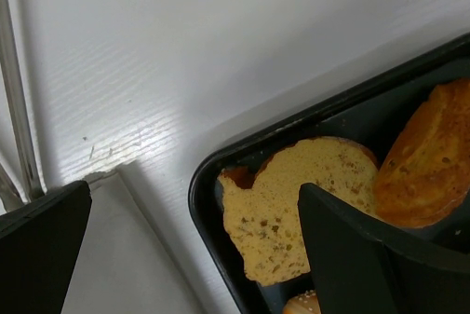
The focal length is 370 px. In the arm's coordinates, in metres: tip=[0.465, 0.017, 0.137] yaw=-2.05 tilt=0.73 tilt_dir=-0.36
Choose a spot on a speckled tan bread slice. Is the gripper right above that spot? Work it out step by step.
Speckled tan bread slice: pixel (261, 217)
Where the gripper would land: (215, 151)
Gap right in the image ~ 0.031 m
Gap up in the image ~ -0.044 m
Image right, in the arm's axes = (cos(yaw), sin(yaw)) = (cos(-2.05), sin(-2.05)) = (-0.461, -0.887)
Image up, in the arm's axes = (-sin(yaw), cos(yaw)) = (0.887, -0.461)
Move = gap right * image right + gap up * image up = 0.031 * (-0.461, -0.887) + (-0.044) * (0.887, -0.461) = (-0.053, -0.007) m
Goal = tip + move = (0.465, 0.017) + (-0.053, -0.007) = (0.412, 0.010) m
Distance to move = sqrt((-0.053)**2 + (-0.007)**2) = 0.053 m
Lined up (within 0.02 m)? 0.053 >= 0.02, so no
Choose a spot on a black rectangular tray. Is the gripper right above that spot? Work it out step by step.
Black rectangular tray: pixel (369, 114)
Where the gripper would land: (215, 151)
Gap right in the image ~ 0.103 m
Gap up in the image ~ 0.024 m
Image right, in the arm's axes = (cos(yaw), sin(yaw)) = (cos(-2.05), sin(-2.05)) = (-0.461, -0.887)
Image up, in the arm's axes = (-sin(yaw), cos(yaw)) = (0.887, -0.461)
Move = gap right * image right + gap up * image up = 0.103 * (-0.461, -0.887) + 0.024 * (0.887, -0.461) = (-0.026, -0.102) m
Goal = tip + move = (0.465, 0.017) + (-0.026, -0.102) = (0.439, -0.085) m
Distance to move = sqrt((-0.026)**2 + (-0.102)**2) = 0.105 m
Lined up (within 0.02 m)? 0.105 >= 0.02, so no
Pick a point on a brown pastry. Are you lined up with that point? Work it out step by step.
Brown pastry: pixel (424, 179)
Where the gripper would land: (215, 151)
Gap right in the image ~ 0.125 m
Gap up in the image ~ -0.011 m
Image right, in the arm's axes = (cos(yaw), sin(yaw)) = (cos(-2.05), sin(-2.05)) = (-0.461, -0.887)
Image up, in the arm's axes = (-sin(yaw), cos(yaw)) = (0.887, -0.461)
Move = gap right * image right + gap up * image up = 0.125 * (-0.461, -0.887) + (-0.011) * (0.887, -0.461) = (-0.067, -0.106) m
Goal = tip + move = (0.465, 0.017) + (-0.067, -0.106) = (0.398, -0.089) m
Distance to move = sqrt((-0.067)**2 + (-0.106)**2) = 0.125 m
Lined up (within 0.02 m)? 0.125 >= 0.02, so no
